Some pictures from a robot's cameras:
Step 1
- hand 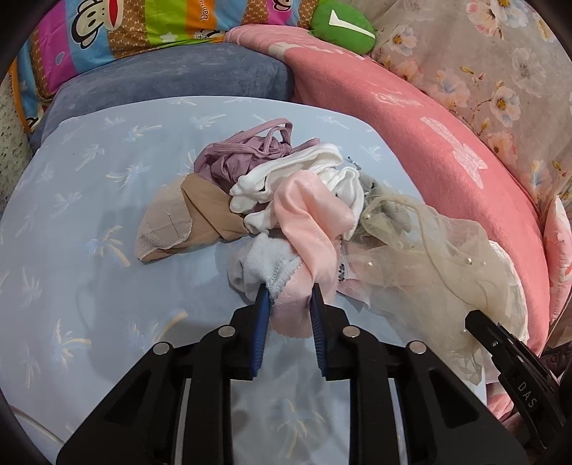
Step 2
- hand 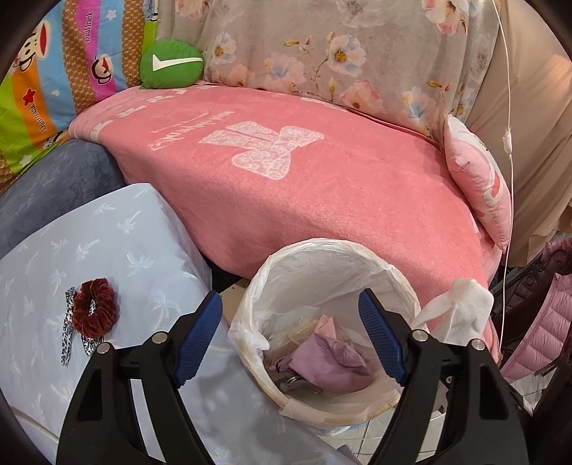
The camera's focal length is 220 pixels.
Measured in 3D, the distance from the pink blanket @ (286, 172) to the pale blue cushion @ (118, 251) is 310 mm.
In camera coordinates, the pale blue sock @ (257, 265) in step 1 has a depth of 121 mm.
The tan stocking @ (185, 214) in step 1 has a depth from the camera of 150 mm.
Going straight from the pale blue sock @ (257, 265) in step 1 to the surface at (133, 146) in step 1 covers 230 mm.
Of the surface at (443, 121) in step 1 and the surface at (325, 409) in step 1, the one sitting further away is the surface at (443, 121) in step 1.
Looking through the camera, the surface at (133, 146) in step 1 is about 203 mm away.
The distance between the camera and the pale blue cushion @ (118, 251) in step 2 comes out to 254 mm.
